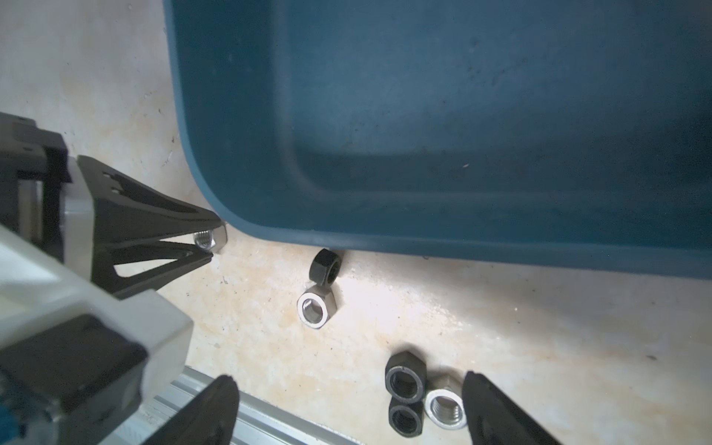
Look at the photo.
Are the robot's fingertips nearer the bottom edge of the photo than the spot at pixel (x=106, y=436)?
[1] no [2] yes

1

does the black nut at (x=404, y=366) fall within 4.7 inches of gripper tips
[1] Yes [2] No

1

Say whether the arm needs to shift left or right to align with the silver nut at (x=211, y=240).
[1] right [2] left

2

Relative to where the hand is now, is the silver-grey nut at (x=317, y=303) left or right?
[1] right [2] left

2

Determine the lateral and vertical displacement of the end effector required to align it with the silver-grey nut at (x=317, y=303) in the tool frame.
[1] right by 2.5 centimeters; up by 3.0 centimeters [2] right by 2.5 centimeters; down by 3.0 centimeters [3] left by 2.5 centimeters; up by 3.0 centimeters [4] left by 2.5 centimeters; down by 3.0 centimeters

4

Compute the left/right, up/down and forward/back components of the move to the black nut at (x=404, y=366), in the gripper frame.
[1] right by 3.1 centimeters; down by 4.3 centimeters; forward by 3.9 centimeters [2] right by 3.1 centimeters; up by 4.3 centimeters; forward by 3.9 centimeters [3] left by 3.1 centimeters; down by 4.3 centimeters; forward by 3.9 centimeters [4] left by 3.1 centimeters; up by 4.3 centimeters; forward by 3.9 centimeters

1

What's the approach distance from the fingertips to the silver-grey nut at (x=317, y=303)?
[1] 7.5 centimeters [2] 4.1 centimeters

1

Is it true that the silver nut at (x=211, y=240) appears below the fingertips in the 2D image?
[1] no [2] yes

1

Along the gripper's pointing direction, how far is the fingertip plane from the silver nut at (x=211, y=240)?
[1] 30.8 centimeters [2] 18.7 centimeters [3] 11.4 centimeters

3

